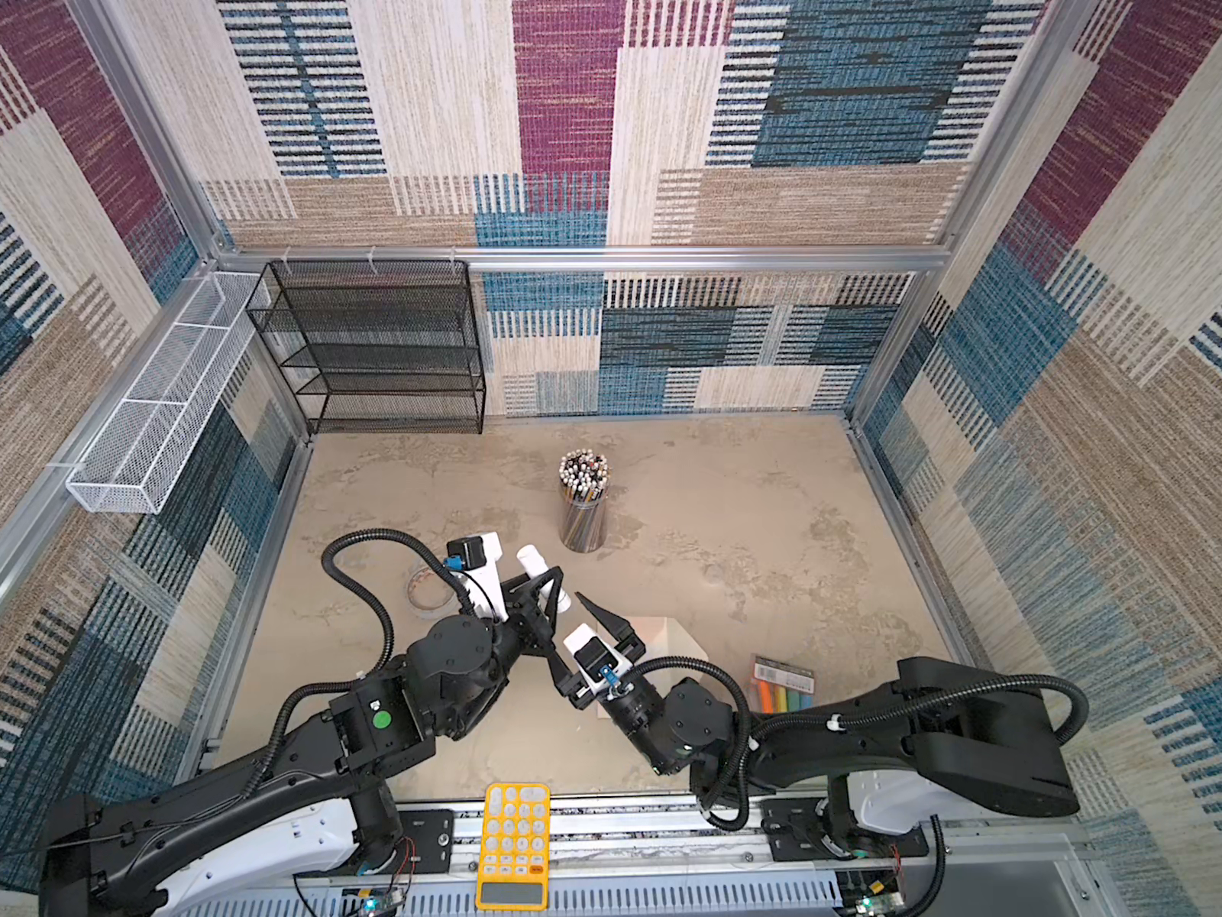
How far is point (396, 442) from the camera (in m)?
1.199
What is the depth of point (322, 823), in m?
0.611
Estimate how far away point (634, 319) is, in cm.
108.1
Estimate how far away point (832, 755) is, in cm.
50.8
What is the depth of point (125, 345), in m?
0.770
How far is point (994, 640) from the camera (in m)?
0.894
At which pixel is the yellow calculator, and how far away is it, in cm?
(515, 870), 71.7 cm
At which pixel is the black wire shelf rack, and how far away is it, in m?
(357, 347), 1.117 m
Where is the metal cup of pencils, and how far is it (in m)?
(583, 474), 0.893 m
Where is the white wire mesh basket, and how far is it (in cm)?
(134, 463), 71.3 cm
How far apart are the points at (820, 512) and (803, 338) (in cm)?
33.7
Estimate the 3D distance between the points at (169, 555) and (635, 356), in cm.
85.9
